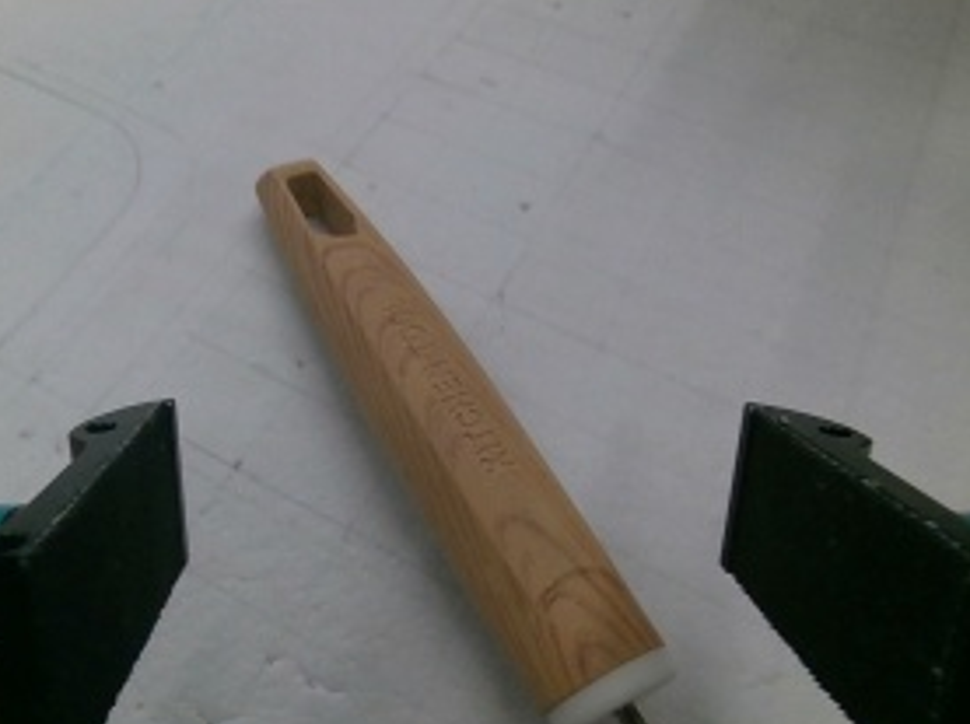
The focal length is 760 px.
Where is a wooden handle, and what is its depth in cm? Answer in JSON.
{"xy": [544, 585], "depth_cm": 11.0}
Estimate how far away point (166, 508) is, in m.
0.094
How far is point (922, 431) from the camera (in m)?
0.148
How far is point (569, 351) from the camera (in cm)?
15.5
